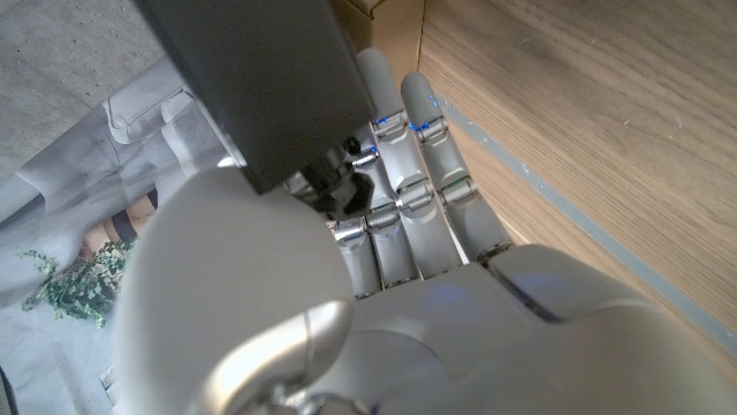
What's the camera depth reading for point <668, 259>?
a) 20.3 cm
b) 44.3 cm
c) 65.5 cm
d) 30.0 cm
a

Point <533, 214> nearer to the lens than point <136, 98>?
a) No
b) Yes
b

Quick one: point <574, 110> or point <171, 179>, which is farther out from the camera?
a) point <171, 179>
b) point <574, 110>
a

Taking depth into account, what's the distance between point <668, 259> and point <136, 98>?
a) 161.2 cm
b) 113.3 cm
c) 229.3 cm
b

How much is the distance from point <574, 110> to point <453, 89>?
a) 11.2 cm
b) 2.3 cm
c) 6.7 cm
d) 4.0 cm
a

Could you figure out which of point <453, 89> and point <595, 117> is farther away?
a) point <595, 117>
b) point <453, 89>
b

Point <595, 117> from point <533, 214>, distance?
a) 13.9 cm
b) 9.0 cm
a

